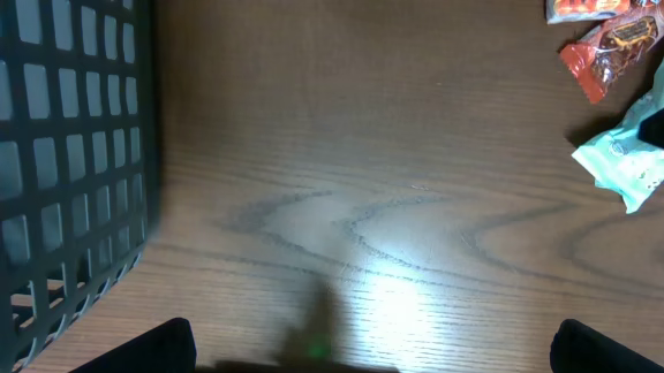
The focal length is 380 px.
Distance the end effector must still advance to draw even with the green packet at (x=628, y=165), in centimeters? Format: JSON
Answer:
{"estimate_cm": 22}
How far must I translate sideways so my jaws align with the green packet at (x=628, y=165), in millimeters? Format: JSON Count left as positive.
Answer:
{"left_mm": -209}
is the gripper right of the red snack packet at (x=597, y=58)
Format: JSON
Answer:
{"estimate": false}
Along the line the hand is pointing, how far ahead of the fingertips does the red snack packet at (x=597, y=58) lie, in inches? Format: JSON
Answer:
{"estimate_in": 10}
